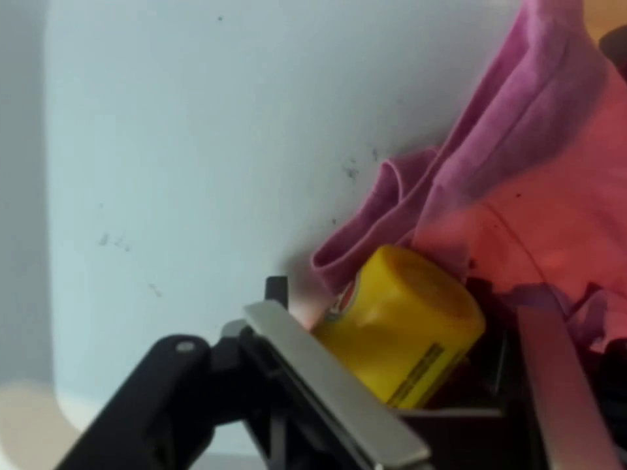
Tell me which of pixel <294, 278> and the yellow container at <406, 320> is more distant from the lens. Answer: Pixel <294, 278>.
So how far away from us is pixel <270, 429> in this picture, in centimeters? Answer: Depth: 10.6 centimeters.
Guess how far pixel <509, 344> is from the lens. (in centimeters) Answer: Roughly 13.5 centimeters.
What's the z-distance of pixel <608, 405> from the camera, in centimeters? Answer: Maybe 11.7 centimeters.
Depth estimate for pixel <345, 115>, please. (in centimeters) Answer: About 14.3 centimeters.
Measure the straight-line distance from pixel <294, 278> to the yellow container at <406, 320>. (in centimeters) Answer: Looks like 4.7 centimeters.
